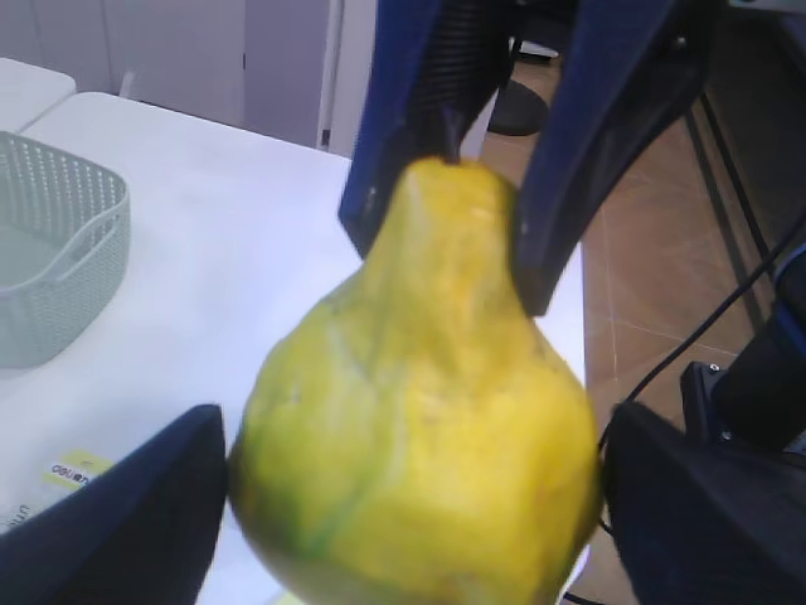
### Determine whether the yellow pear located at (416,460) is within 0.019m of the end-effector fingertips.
nope

